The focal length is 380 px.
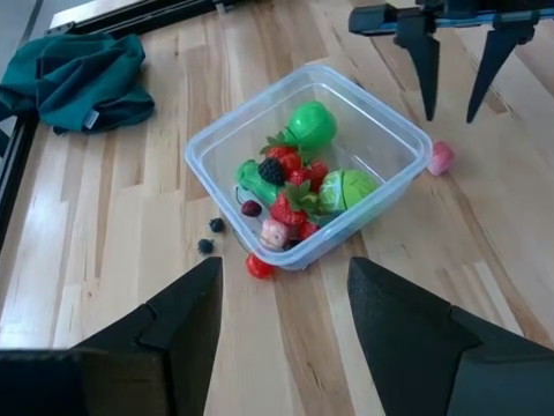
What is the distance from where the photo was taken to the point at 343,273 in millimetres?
327

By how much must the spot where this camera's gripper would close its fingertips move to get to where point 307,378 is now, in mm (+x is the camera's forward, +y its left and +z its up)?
(179, -19, -112)

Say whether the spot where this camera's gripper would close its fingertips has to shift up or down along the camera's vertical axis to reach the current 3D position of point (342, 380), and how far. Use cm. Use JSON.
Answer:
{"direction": "down", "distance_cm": 11.1}

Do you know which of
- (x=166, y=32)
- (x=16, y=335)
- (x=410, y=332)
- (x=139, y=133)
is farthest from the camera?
(x=166, y=32)

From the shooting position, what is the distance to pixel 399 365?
0.258 ft

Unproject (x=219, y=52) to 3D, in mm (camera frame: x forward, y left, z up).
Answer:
(533, 83, 223)

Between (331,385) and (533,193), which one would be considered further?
(533,193)

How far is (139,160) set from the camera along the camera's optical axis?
0.454 m

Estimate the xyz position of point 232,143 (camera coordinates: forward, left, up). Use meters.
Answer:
(0.363, 0.044, 0.062)

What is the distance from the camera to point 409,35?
301mm

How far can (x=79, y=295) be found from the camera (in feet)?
1.214

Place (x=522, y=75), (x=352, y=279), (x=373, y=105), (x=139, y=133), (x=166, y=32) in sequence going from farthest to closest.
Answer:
(x=166, y=32) > (x=139, y=133) > (x=522, y=75) > (x=373, y=105) > (x=352, y=279)

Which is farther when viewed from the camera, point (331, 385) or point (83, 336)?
point (83, 336)

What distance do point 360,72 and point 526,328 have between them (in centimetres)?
31.5

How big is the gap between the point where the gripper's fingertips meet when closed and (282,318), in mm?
220

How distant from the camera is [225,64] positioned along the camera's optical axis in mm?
518

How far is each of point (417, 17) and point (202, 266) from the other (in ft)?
0.935

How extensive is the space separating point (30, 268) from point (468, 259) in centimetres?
44.0

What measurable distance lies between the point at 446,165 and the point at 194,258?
252 millimetres

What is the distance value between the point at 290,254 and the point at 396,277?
189mm

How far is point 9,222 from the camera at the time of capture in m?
0.443

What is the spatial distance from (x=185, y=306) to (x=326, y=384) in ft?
0.811

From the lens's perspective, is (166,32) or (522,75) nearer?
(522,75)

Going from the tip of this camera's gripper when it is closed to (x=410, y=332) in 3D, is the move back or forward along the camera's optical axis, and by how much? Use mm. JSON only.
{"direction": "back", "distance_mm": 36}

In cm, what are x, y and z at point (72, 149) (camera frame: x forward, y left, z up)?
(49.0, 27.7, 7.9)

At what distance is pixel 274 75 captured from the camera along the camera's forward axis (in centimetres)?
48.2

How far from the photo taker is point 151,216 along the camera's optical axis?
0.404 metres
